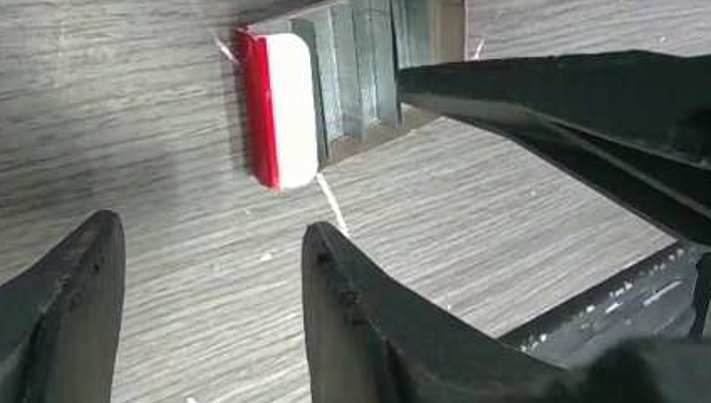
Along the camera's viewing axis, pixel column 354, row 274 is 11.0 centimeters out.
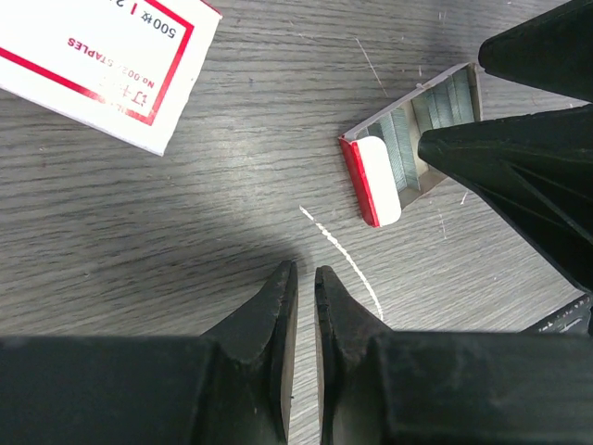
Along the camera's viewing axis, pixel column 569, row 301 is 32.1 centimeters out.
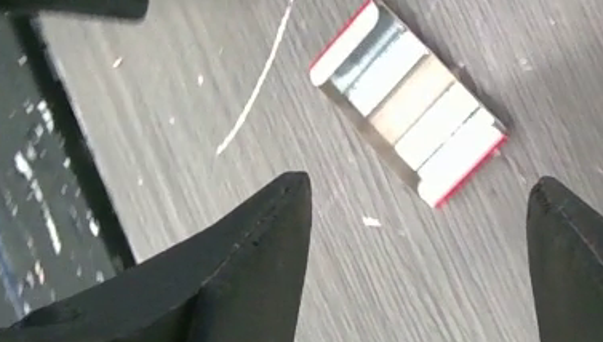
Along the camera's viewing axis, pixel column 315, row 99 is 27.5 centimeters out.
